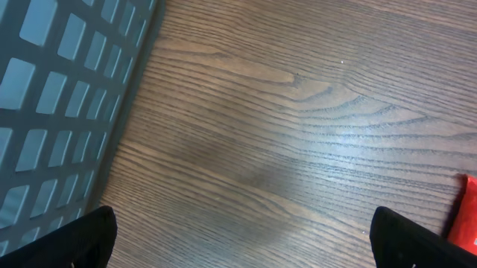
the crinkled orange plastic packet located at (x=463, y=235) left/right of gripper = right
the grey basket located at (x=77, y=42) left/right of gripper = left
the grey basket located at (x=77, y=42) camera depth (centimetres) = 14.7
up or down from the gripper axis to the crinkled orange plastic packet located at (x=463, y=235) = down
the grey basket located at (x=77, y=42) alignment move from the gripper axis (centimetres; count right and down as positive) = [-9.9, -5.9]
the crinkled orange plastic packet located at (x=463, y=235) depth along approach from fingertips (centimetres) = 7.8
